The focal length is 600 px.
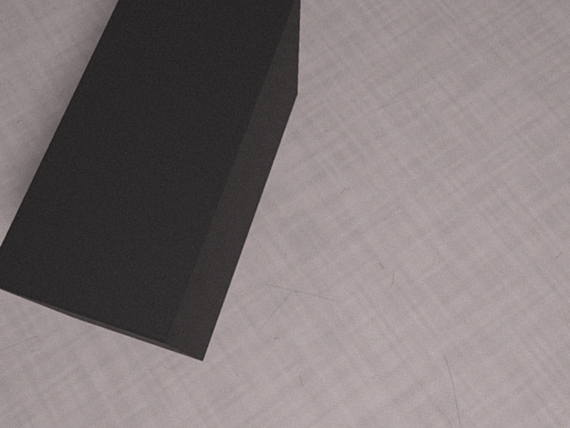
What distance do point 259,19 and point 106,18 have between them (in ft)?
0.379

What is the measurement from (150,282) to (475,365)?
0.130m

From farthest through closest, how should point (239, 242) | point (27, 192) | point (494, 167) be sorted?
point (494, 167) > point (239, 242) > point (27, 192)

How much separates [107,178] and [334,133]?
11.2cm

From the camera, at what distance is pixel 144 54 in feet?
0.587

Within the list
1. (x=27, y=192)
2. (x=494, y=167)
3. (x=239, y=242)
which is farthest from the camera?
(x=494, y=167)

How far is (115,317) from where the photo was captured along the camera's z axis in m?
0.156

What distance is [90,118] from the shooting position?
0.567 feet

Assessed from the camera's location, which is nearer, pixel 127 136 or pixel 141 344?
pixel 127 136

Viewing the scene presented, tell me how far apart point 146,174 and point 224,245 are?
3.9cm

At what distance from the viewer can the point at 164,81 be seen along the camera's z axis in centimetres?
17.6

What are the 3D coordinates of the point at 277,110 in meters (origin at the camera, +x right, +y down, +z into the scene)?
(-0.003, -0.037, 0.216)

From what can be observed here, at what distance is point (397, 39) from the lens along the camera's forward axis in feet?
0.866

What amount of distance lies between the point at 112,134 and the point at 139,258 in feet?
0.124

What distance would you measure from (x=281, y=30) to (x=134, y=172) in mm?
62

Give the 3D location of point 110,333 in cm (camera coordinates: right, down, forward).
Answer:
(-6.6, 4.5, 22.6)

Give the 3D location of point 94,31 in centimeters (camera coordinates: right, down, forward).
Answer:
(-8.5, -8.1, 26.6)

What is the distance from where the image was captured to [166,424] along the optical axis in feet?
0.710

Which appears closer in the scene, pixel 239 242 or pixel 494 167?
pixel 239 242

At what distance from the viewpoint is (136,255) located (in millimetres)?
161

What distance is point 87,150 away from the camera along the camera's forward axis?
0.170 metres

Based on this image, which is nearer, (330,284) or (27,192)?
(27,192)

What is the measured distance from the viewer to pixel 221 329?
227 millimetres
